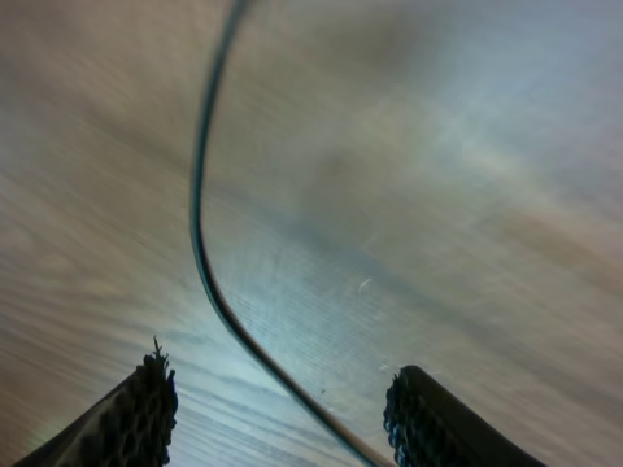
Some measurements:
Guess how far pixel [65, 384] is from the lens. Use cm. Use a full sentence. The camera's distance to pixel [65, 384] comes out to 26.9 centimeters.
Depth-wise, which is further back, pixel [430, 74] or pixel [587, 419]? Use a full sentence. From the camera's viewpoint, the farther of pixel [430, 74] and pixel [587, 419] is pixel [587, 419].
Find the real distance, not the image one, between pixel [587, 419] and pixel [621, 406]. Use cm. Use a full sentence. The segment joining pixel [587, 419] and pixel [621, 406] has a length of 1.6 centimeters.
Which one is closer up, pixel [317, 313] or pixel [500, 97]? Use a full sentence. From the camera's viewpoint, the closer of pixel [317, 313] and pixel [500, 97] is pixel [500, 97].
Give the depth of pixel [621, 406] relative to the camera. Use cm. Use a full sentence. The camera is separated from pixel [621, 406] by 20.7 centimeters.
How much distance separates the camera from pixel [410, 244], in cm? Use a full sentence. The range from the camera to pixel [410, 244] is 20.3 centimeters.
